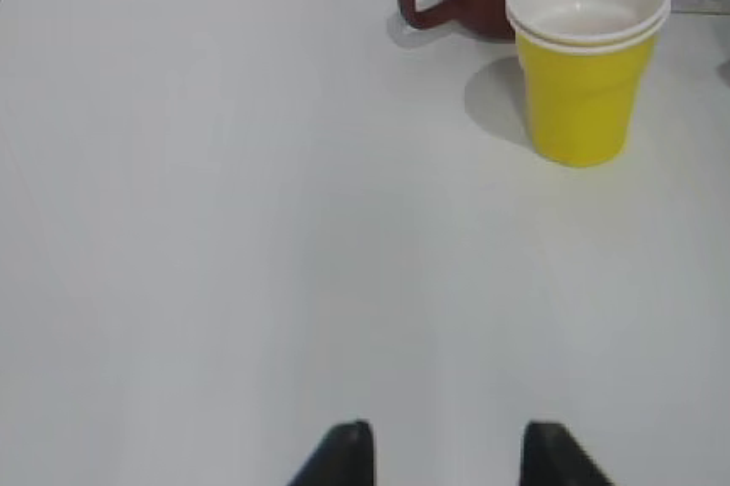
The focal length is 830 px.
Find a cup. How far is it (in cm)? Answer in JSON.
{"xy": [588, 53], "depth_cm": 34.9}
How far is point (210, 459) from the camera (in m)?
0.32
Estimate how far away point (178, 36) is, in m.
0.51
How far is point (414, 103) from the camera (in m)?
0.45
